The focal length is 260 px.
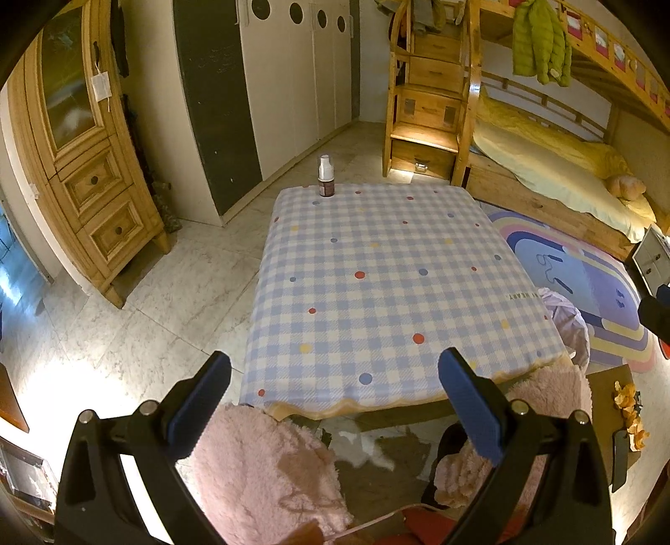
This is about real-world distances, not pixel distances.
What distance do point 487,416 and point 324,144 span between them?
224.4 centimetres

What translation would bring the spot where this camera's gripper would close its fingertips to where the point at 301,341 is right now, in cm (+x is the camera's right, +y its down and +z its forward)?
(-4.1, 3.6, 18.3)

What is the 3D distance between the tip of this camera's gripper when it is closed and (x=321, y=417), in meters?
0.180

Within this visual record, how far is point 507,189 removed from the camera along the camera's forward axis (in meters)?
1.185

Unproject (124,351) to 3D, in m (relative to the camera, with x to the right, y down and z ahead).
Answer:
(-0.833, 0.268, 0.749)

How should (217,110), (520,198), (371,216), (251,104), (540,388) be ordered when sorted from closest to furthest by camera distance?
(540,388)
(371,216)
(217,110)
(251,104)
(520,198)

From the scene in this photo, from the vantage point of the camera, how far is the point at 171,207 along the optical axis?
4.025 ft

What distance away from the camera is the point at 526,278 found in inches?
14.80

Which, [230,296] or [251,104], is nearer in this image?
[230,296]

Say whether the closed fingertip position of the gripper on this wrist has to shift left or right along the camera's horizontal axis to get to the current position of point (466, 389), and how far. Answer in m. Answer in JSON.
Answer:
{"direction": "right", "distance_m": 0.049}

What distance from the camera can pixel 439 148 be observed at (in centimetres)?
132.8

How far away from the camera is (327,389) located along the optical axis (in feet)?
0.889

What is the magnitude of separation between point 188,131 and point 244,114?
1.100ft

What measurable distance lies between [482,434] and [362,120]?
10.112ft

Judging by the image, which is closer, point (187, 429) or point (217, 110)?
point (187, 429)

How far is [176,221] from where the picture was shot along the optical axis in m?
1.215

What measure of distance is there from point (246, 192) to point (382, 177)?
82.7 cm

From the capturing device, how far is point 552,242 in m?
1.085

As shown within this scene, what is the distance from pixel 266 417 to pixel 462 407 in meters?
0.234

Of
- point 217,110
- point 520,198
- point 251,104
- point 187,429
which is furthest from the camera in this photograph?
point 520,198

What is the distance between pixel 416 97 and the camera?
4.306 ft

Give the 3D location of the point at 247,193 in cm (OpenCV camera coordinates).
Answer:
(-47.6, -49.5, 130.2)

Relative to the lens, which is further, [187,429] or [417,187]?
[417,187]

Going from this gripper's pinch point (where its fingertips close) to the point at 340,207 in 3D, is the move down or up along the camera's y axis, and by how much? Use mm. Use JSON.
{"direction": "up", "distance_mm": 189}

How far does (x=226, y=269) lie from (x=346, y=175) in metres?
0.970

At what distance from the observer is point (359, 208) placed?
19.94 inches

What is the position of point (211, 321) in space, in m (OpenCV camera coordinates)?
(-0.442, 0.135, 0.850)
